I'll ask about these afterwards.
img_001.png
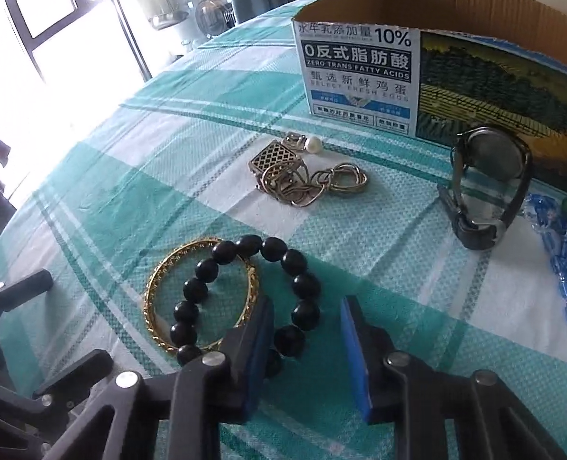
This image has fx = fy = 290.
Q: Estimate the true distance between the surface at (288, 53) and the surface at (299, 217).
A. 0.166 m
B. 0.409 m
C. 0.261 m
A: C
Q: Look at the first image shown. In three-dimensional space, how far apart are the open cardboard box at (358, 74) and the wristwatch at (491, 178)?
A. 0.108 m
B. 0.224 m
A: A
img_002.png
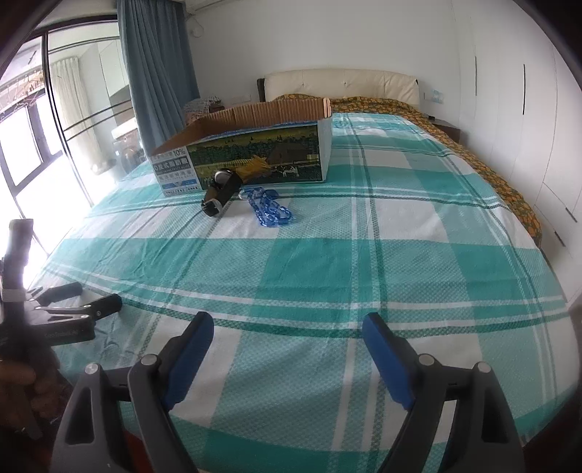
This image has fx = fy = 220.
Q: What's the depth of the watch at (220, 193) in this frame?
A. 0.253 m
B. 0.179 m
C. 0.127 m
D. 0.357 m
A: A
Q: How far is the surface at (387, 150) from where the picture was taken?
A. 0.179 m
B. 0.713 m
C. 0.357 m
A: C
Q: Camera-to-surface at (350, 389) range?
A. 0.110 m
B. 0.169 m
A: A
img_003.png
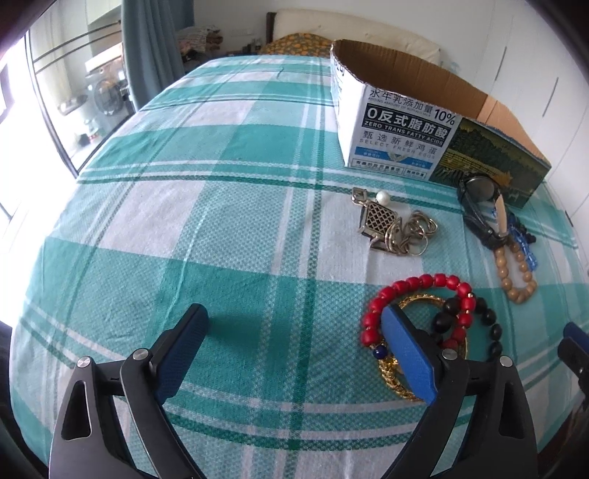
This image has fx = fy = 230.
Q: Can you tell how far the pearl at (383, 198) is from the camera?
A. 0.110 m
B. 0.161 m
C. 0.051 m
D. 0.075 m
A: B
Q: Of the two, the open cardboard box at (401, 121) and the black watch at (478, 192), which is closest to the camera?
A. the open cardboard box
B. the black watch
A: A
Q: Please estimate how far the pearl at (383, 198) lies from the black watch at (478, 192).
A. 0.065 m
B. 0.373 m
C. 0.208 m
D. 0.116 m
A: D
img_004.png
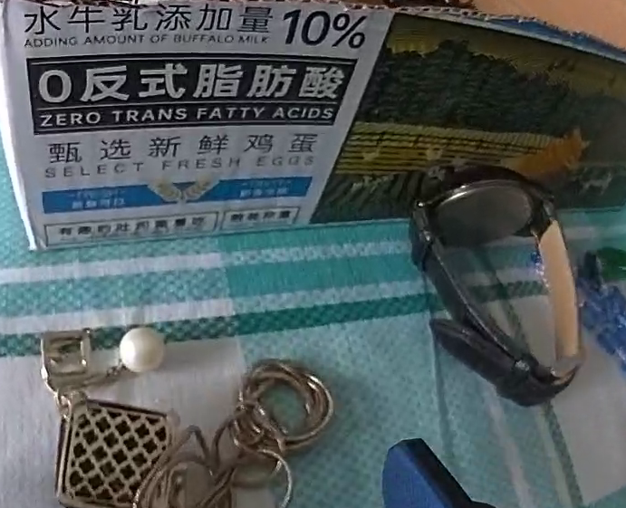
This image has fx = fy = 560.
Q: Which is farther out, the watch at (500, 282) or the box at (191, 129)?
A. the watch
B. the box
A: A
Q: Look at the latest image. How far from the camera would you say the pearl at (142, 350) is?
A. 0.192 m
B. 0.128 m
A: B
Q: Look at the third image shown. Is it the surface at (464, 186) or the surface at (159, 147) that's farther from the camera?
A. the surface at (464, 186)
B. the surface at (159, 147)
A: B
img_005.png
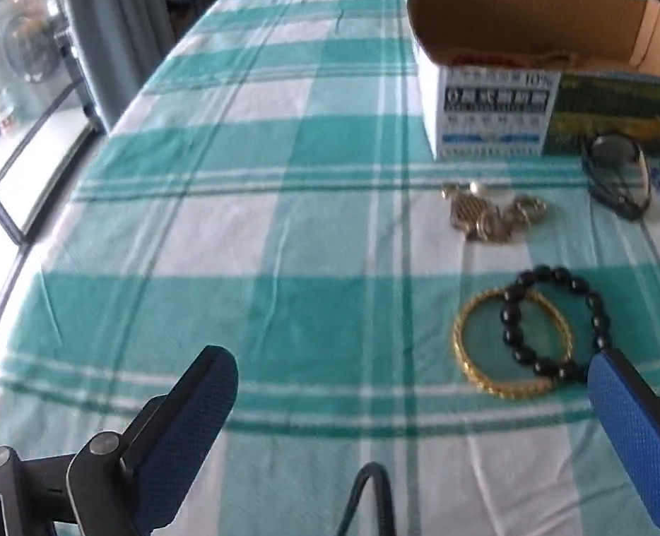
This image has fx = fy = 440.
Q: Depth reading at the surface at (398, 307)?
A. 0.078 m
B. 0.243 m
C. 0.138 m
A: B
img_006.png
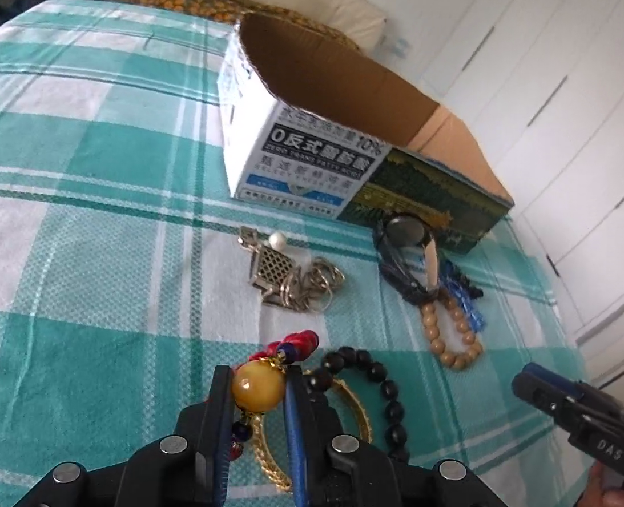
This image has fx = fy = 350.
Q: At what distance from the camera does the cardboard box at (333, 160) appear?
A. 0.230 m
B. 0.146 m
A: A
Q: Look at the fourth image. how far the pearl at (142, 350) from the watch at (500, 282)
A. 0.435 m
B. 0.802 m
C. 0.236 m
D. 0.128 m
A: D
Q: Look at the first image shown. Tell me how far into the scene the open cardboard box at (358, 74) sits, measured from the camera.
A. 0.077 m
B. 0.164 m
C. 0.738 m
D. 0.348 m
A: B
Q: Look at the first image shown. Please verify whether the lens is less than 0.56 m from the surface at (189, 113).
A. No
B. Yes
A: B
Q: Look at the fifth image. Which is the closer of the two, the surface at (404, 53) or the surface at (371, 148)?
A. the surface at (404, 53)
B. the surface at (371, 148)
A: B
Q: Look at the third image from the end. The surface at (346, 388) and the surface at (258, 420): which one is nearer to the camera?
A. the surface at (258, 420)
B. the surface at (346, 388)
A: A
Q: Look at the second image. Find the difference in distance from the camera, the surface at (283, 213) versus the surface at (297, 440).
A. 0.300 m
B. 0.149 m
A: B
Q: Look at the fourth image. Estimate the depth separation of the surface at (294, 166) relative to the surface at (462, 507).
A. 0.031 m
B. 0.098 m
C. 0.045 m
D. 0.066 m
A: D
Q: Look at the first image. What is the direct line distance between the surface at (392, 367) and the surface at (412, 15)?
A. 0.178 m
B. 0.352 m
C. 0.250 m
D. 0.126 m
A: B
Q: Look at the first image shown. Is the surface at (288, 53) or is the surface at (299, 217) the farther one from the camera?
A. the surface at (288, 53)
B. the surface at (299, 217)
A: A
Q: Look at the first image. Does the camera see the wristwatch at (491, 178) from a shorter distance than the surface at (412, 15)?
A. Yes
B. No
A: A
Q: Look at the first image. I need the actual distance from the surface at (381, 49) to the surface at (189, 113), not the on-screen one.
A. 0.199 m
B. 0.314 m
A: A
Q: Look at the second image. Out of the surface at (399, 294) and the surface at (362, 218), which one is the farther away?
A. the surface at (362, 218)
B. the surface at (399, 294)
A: A
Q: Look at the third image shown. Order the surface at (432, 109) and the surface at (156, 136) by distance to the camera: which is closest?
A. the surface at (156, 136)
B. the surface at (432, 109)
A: B
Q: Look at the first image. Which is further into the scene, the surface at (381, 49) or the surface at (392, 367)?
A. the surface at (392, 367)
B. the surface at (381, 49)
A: B
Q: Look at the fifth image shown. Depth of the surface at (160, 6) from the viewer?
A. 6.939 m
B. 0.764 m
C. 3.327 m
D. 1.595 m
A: D
